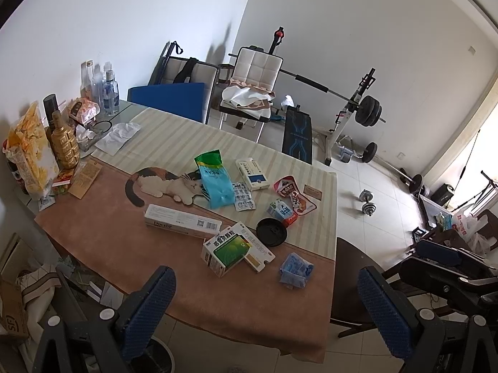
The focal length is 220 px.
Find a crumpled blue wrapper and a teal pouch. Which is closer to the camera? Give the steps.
Crumpled blue wrapper: pixel (294, 270), depth ≈ 56.6 cm
Teal pouch: pixel (213, 183), depth ≈ 63.9 cm
Depths: 56.6 < 63.9
Closer to the camera: crumpled blue wrapper
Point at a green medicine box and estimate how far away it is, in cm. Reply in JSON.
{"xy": [225, 252], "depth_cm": 48.4}
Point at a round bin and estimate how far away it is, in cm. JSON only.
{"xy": [155, 360], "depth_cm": 72.1}
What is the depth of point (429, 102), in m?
1.831
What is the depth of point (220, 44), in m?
1.670
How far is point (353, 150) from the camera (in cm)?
245.4
